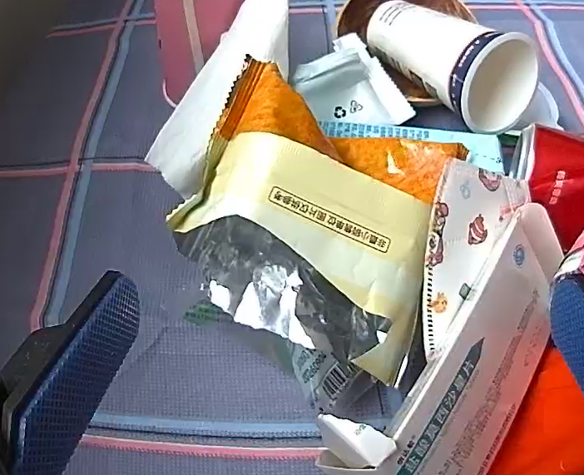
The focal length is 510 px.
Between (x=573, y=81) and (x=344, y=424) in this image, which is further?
(x=573, y=81)

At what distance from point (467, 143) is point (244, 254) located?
4.79 inches

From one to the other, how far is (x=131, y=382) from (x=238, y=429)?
56mm

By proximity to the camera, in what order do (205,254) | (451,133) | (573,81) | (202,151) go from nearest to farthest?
(205,254) < (451,133) < (202,151) < (573,81)

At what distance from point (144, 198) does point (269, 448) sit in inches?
6.14

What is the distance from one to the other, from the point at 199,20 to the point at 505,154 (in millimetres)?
183

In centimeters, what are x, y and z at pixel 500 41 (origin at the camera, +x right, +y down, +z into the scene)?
(10.4, -9.6, 22.6)

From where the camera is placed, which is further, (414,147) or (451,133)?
(451,133)

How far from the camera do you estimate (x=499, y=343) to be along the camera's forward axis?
0.176 meters

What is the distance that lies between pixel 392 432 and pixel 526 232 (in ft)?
0.309

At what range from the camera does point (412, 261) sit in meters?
0.179

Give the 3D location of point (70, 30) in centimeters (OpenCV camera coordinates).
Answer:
(-19.7, -16.9, 38.7)

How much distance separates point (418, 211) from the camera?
0.180m

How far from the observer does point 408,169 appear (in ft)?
0.689

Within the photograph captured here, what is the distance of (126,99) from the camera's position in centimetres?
33.4

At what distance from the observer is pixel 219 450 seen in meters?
0.214

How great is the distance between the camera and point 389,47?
294 mm

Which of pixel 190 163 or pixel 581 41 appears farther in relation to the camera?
pixel 581 41

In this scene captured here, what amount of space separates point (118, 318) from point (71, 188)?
0.220 metres

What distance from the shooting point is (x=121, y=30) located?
378 millimetres

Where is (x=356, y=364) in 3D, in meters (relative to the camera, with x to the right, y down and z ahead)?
(0.024, 0.049, 0.191)

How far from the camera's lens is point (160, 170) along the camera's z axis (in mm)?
272

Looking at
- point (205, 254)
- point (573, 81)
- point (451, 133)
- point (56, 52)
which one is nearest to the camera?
point (205, 254)
